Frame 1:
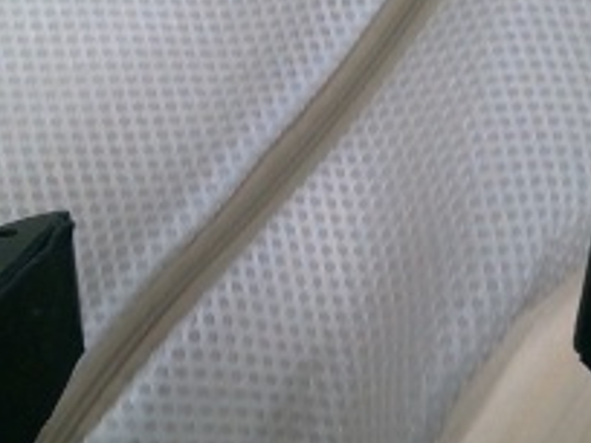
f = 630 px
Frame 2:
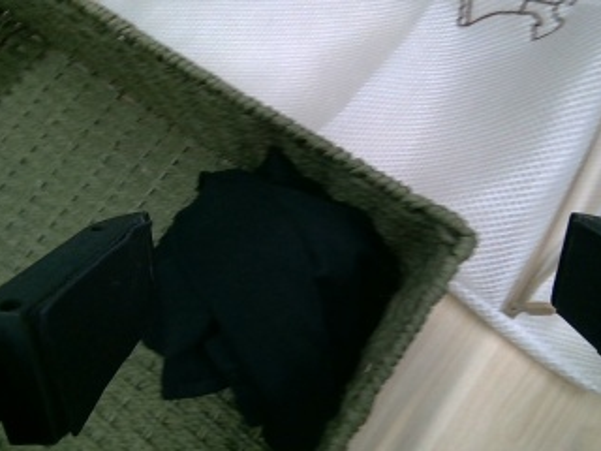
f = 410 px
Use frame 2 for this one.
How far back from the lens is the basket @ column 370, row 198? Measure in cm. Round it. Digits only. 19
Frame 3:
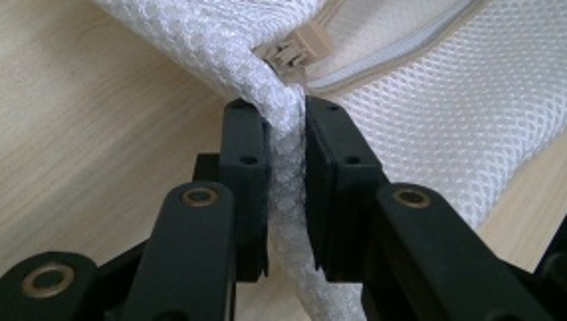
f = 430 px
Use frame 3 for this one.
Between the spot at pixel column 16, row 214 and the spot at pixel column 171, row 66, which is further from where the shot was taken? spot at pixel column 171, row 66
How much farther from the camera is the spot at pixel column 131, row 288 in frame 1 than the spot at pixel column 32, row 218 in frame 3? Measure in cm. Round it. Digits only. 3
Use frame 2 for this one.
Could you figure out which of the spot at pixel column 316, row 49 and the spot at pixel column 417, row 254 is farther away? spot at pixel column 316, row 49
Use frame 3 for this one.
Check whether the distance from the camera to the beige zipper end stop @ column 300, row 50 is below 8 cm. No
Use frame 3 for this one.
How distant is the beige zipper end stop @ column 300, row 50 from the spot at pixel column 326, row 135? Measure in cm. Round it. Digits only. 7
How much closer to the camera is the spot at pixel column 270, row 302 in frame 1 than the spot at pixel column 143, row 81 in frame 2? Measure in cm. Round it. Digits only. 12
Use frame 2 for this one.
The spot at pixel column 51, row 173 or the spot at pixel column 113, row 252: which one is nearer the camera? spot at pixel column 113, row 252
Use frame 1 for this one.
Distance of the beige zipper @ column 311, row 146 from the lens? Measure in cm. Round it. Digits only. 16
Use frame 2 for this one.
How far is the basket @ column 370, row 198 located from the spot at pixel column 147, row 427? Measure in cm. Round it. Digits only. 20
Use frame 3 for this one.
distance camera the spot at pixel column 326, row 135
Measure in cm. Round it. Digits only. 9
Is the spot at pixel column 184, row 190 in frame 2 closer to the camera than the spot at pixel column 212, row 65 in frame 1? No
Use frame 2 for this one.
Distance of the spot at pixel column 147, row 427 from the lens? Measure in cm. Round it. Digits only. 26
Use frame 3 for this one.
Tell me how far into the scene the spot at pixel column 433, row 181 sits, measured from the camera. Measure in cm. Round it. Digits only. 15
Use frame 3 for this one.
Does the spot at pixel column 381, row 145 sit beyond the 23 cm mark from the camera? No
